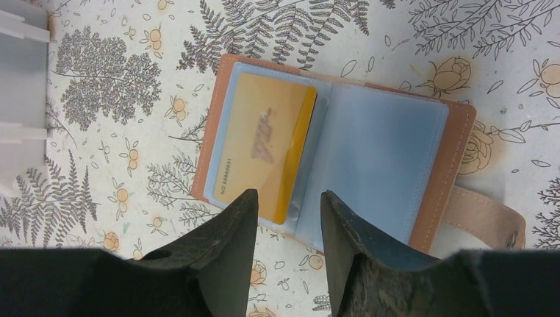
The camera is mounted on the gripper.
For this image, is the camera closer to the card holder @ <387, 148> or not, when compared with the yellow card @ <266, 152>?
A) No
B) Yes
B
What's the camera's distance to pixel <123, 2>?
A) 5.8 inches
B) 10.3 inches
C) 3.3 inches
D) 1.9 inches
B
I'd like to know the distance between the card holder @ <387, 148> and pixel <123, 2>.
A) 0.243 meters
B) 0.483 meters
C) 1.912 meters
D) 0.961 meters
A
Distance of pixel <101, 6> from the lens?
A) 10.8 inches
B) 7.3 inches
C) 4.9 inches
A
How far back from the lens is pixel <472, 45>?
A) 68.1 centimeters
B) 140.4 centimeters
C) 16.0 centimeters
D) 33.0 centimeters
C
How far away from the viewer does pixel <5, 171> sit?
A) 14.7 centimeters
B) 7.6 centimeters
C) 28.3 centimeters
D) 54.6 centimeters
C
